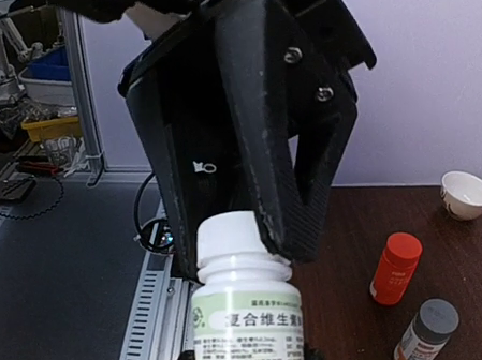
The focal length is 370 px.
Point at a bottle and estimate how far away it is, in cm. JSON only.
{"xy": [246, 306], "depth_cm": 7.8}
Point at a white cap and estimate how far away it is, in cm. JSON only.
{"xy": [227, 233], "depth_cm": 9.0}
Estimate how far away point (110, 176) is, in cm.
77.4
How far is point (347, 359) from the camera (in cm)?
42.5
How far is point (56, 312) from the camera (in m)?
0.471
